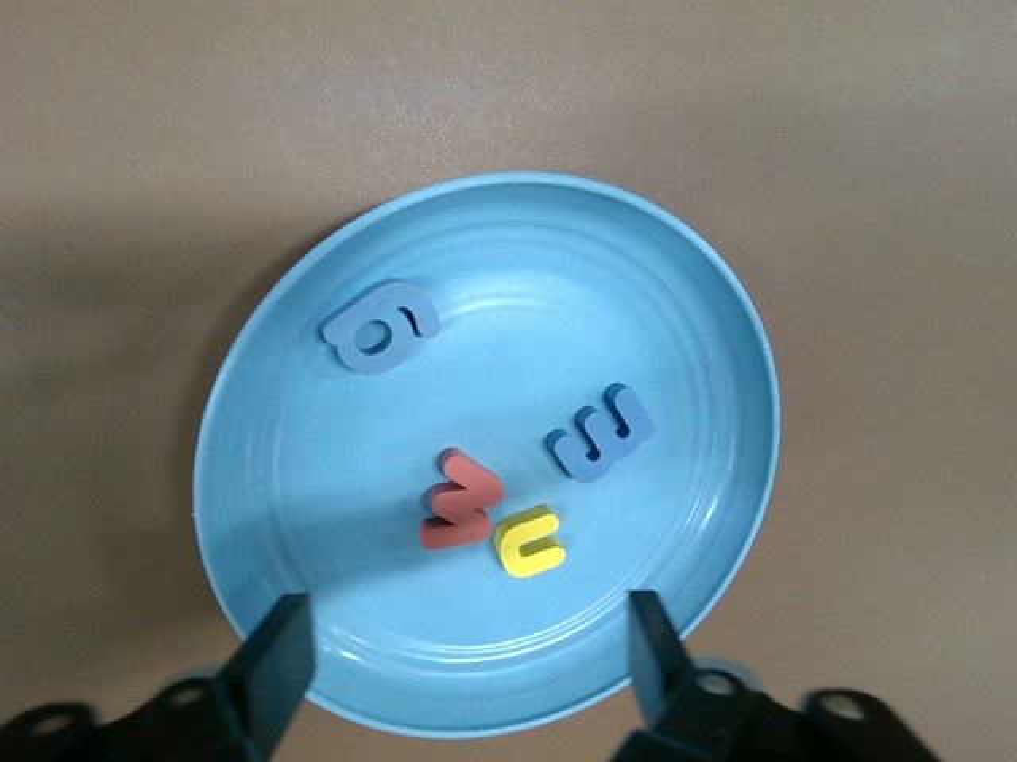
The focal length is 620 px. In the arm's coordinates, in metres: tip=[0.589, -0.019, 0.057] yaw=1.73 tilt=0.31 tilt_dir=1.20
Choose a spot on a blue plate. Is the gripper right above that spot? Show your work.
Blue plate: at (569, 289)
Going straight down, the gripper lands at: (438, 518)
Gap right in the picture ≈ 0.049 m
Gap up in the picture ≈ 0.076 m
Picture right, in the arm's axes = (cos(yaw), sin(yaw)) = (cos(1.73), sin(1.73)) = (-0.159, 0.987)
Picture up, in the arm's axes = (-sin(yaw), cos(yaw)) = (-0.987, -0.159)
Move = gap right × picture right + gap up × picture up = 0.049 × (-0.159, 0.987) + 0.076 × (-0.987, -0.159) = (-0.083, 0.036) m
Target = tip + move = (0.589, -0.019) + (-0.083, 0.036) = (0.506, 0.017) m
Distance to move = √((-0.083)² + 0.036²) = 0.090 m
Lined up (within 0.02 m)? 0.090 ≥ 0.02, so no
